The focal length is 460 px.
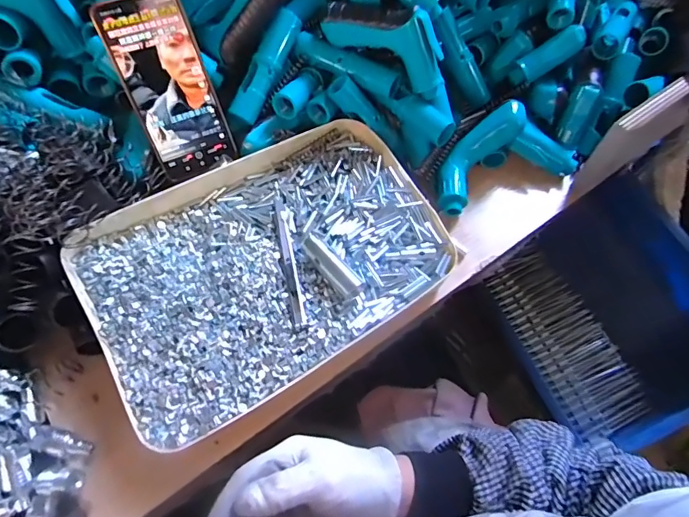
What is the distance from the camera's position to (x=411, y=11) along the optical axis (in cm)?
45.1

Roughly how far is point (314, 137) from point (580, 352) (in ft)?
1.698

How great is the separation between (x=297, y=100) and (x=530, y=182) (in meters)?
0.293

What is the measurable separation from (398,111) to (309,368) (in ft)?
0.961

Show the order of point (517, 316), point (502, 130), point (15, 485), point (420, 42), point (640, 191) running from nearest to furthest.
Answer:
point (15, 485)
point (420, 42)
point (502, 130)
point (640, 191)
point (517, 316)

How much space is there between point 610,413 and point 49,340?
71.1 cm

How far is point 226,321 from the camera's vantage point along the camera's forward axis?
40.7cm

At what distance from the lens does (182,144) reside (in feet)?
1.550

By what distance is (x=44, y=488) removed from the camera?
39.5cm

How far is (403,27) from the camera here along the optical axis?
449 millimetres

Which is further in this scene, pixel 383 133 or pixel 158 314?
pixel 383 133

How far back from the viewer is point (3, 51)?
1.423 feet

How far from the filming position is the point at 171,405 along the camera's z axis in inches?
14.92

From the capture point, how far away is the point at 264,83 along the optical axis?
0.483 metres

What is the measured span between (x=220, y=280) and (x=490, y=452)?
0.281m

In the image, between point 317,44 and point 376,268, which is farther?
point 317,44

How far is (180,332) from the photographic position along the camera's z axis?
40.0cm

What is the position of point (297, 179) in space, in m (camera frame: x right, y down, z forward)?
(-0.050, -0.085, 0.495)

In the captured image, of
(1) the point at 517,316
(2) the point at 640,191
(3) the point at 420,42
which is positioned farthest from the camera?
(1) the point at 517,316

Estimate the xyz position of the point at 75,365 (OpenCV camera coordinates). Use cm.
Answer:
(-25.3, 10.1, 44.3)

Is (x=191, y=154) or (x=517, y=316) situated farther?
(x=517, y=316)

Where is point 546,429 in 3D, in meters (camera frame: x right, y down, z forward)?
(0.186, 0.157, 0.410)

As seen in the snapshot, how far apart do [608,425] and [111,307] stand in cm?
65.5
